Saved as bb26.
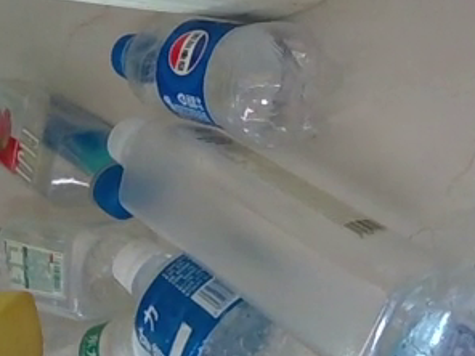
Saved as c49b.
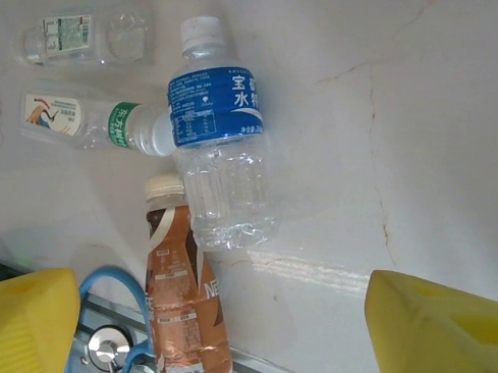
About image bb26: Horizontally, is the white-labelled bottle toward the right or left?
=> right
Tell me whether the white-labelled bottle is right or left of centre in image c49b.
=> left
